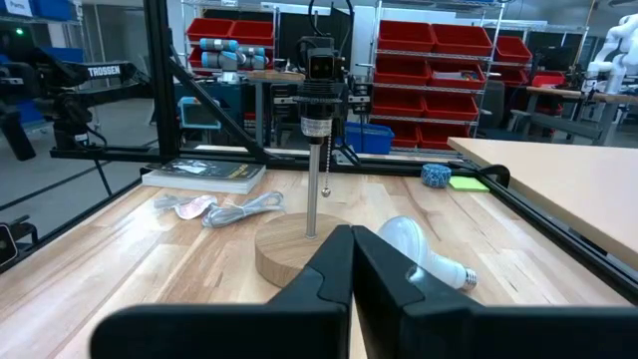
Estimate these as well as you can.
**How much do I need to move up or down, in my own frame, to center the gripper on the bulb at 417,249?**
5.1 inches down

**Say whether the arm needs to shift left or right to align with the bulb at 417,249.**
right

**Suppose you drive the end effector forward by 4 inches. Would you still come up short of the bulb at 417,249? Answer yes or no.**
yes

